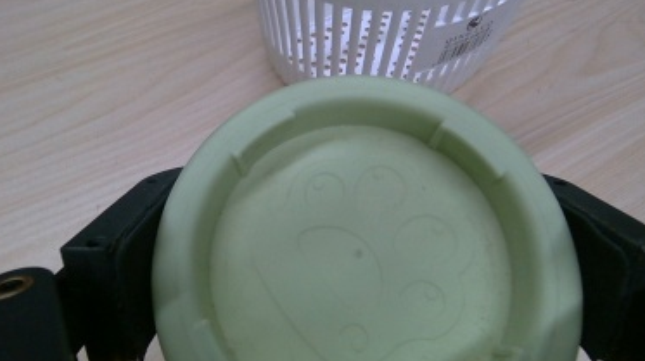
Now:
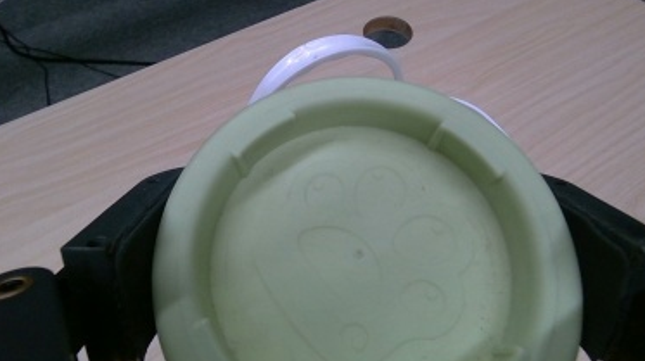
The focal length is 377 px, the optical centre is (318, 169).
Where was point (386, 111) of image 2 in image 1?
moved
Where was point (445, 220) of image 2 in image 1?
moved
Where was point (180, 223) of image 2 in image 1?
moved
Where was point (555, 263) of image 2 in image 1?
moved
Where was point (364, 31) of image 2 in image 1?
out of view
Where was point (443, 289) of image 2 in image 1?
moved
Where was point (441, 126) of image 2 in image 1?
moved
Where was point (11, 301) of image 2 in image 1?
on the gripper
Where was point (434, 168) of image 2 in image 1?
moved
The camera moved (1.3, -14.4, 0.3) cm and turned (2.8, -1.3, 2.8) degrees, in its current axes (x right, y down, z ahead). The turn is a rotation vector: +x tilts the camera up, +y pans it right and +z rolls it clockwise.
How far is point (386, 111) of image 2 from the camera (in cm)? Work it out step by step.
In image 1: it moved, so can't triangulate
Depth by eye ≈ 7.7 cm
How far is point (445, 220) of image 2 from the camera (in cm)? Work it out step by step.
In image 1: it moved, so can't triangulate
Depth by eye ≈ 7.3 cm
